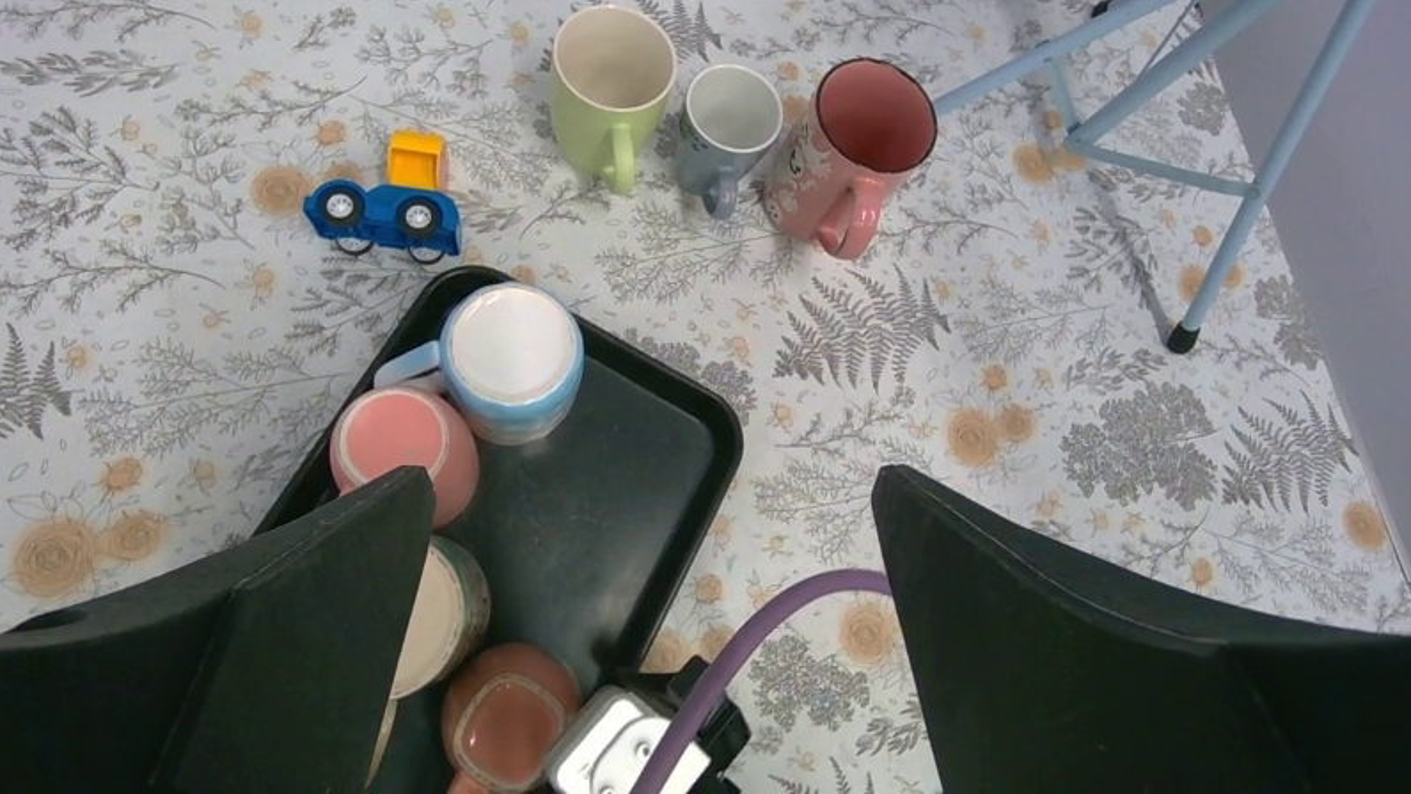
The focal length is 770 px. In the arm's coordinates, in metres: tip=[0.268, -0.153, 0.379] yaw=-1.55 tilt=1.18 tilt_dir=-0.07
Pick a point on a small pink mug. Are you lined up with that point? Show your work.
Small pink mug: at (835, 173)
Where the gripper would land if lowered straight down: (541, 565)
Gap right in the image ~ 0.171 m
Gap up in the image ~ 0.248 m
Image right, in the arm's axes = (cos(yaw), sin(yaw)) = (cos(-1.55), sin(-1.55)) = (0.021, -1.000)
Image up, in the arm's axes = (-sin(yaw), cos(yaw)) = (1.000, 0.021)
Move = gap right * image right + gap up * image up = 0.171 * (0.021, -1.000) + 0.248 * (1.000, 0.021) = (0.252, -0.166) m
Target = tip + move = (0.268, -0.153) + (0.252, -0.166) = (0.520, -0.319) m
Length of the move = sqrt(0.252**2 + (-0.166)**2) = 0.302 m
Lined up (within 0.02 m)? 0.302 >= 0.02, so no
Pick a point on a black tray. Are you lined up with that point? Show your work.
Black tray: at (584, 523)
Where the gripper would land if lowered straight down: (541, 565)
Gap right in the image ~ 0.027 m
Gap up in the image ~ 0.027 m
Image right, in the arm's axes = (cos(yaw), sin(yaw)) = (cos(-1.55), sin(-1.55)) = (0.021, -1.000)
Image up, in the arm's axes = (-sin(yaw), cos(yaw)) = (1.000, 0.021)
Move = gap right * image right + gap up * image up = 0.027 * (0.021, -1.000) + 0.027 * (1.000, 0.021) = (0.028, -0.026) m
Target = tip + move = (0.268, -0.153) + (0.028, -0.026) = (0.296, -0.179) m
Length of the move = sqrt(0.028**2 + (-0.026)**2) = 0.038 m
Lined up (within 0.02 m)? 0.038 >= 0.02, so no
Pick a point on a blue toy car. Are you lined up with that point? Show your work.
Blue toy car: at (402, 217)
Where the gripper would land if lowered straight down: (541, 565)
Gap right in the image ~ -0.102 m
Gap up in the image ~ 0.208 m
Image right, in the arm's axes = (cos(yaw), sin(yaw)) = (cos(-1.55), sin(-1.55)) = (0.021, -1.000)
Image up, in the arm's axes = (-sin(yaw), cos(yaw)) = (1.000, 0.021)
Move = gap right * image right + gap up * image up = -0.102 * (0.021, -1.000) + 0.208 * (1.000, 0.021) = (0.206, 0.106) m
Target = tip + move = (0.268, -0.153) + (0.206, 0.106) = (0.474, -0.047) m
Length of the move = sqrt(0.206**2 + 0.106**2) = 0.232 m
Lined up (within 0.02 m)? 0.232 >= 0.02, so no
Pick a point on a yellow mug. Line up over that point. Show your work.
Yellow mug: at (611, 52)
Where the gripper would land if lowered straight down: (541, 565)
Gap right in the image ~ 0.024 m
Gap up in the image ~ 0.339 m
Image right, in the arm's axes = (cos(yaw), sin(yaw)) = (cos(-1.55), sin(-1.55)) = (0.021, -1.000)
Image up, in the arm's axes = (-sin(yaw), cos(yaw)) = (1.000, 0.021)
Move = gap right * image right + gap up * image up = 0.024 * (0.021, -1.000) + 0.339 * (1.000, 0.021) = (0.340, -0.017) m
Target = tip + move = (0.268, -0.153) + (0.340, -0.017) = (0.608, -0.170) m
Length of the move = sqrt(0.340**2 + (-0.017)**2) = 0.340 m
Lined up before the move (within 0.02 m)? 0.340 >= 0.02, so no
